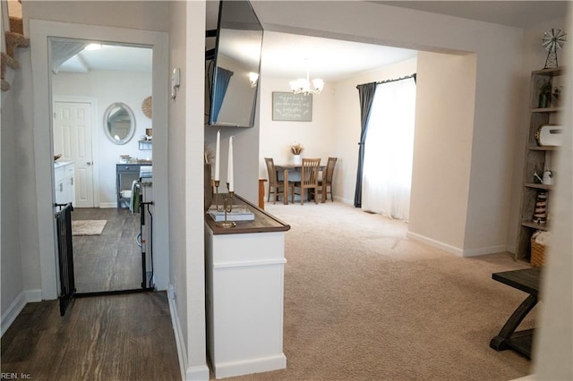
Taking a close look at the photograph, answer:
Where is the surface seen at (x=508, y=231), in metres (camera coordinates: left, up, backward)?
(-2.50, -0.46, -4.46)

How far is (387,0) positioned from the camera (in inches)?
135

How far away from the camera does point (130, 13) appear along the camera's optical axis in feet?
9.53

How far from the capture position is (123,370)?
6.72ft

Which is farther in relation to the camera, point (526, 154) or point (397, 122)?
point (397, 122)

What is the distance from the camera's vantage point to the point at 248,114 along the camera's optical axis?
3.15 metres

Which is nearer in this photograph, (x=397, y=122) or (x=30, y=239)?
(x=30, y=239)

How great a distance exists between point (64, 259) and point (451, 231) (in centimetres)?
375

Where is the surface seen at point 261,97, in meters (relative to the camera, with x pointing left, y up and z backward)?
(0.49, 1.85, -7.80)

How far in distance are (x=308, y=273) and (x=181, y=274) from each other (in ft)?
5.67

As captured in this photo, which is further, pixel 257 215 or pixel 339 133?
pixel 339 133

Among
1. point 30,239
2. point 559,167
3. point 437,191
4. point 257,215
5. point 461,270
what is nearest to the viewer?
point 559,167

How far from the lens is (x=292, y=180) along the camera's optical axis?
8.19m

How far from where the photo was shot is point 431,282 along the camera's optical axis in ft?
11.3

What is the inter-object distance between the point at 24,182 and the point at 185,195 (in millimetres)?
1691

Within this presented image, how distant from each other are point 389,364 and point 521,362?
0.75 metres

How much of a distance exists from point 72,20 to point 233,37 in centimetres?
117

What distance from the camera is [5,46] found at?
2.45m

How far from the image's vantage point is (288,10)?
3.26 metres

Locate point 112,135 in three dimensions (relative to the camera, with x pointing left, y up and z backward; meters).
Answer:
(3.11, 0.98, -7.04)

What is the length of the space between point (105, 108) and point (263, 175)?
320 cm

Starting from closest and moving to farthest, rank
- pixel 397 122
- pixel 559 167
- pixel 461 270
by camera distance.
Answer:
pixel 559 167 < pixel 461 270 < pixel 397 122

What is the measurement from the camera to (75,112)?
22.4 ft
